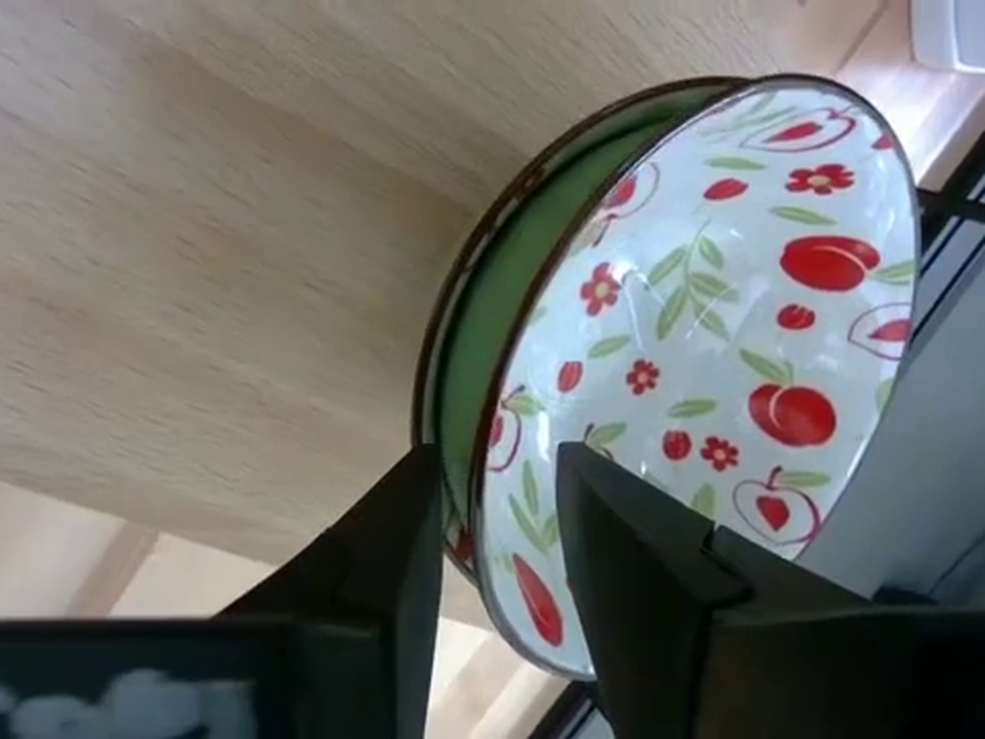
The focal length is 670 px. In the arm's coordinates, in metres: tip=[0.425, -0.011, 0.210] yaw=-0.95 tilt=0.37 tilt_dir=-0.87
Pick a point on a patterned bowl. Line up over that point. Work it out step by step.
Patterned bowl: pixel (711, 335)
Going straight down, the gripper lands at: (388, 353)
Gap right in the picture: about 0.078 m
Gap up in the picture: about 0.006 m
Picture right, in the arm's axes = (cos(yaw), sin(yaw)) = (cos(-0.95), sin(-0.95)) = (0.582, -0.813)
Picture up, in the arm's axes = (-sin(yaw), cos(yaw)) = (0.813, 0.582)
Move = gap right * picture right + gap up * picture up = 0.078 * (0.582, -0.813) + 0.006 * (0.813, 0.582) = (0.050, -0.060) m
Target = tip + move = (0.425, -0.011) + (0.050, -0.060) = (0.475, -0.071) m
Distance to move = sqrt(0.050^2 + (-0.060)^2) = 0.078 m
Lined up before moving (within 0.02 m)? 0.078 >= 0.02, so no
